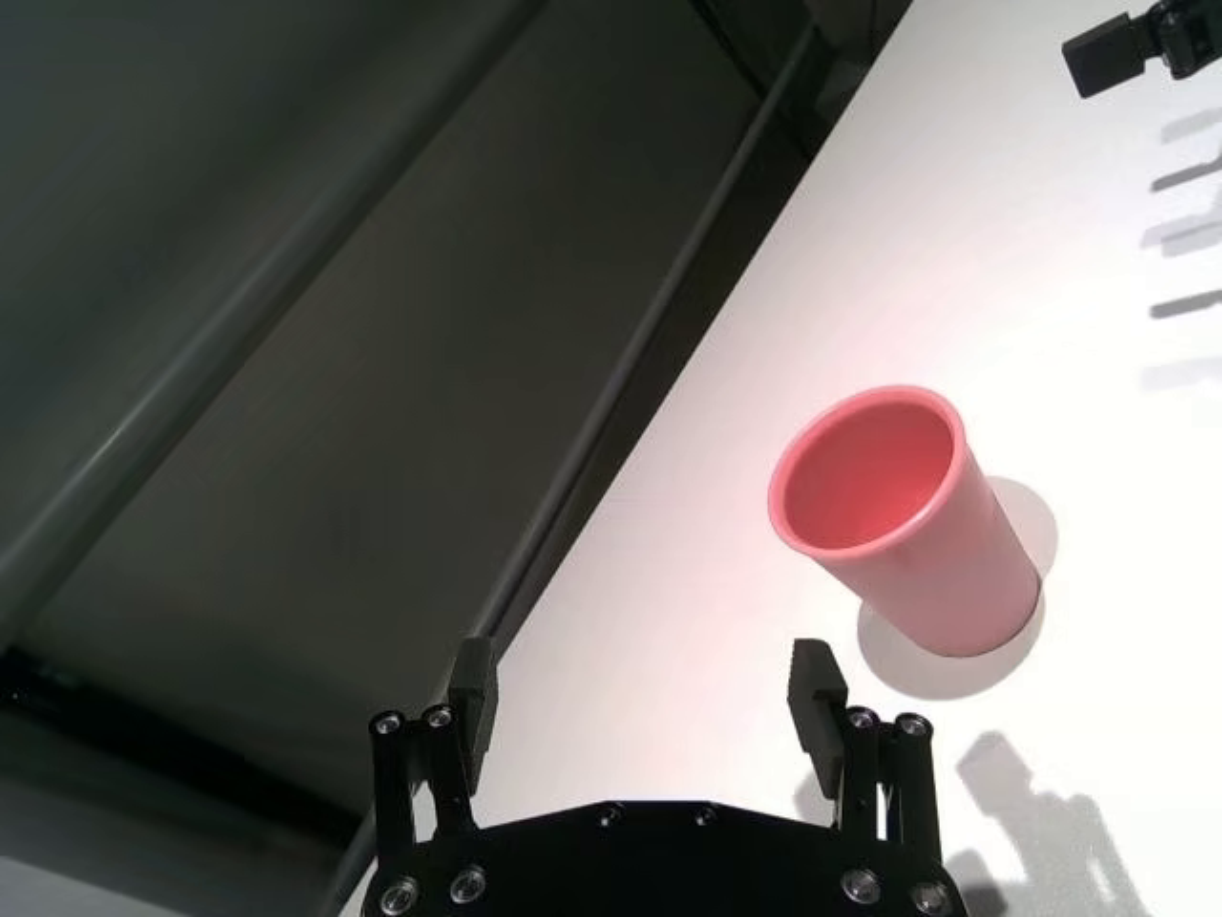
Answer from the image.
The physical width of the pink cup comes out to 0.056m.
At full length, the pink cup measures close to 0.097m.
The pink cup lies at roughly 0.281m from the camera.
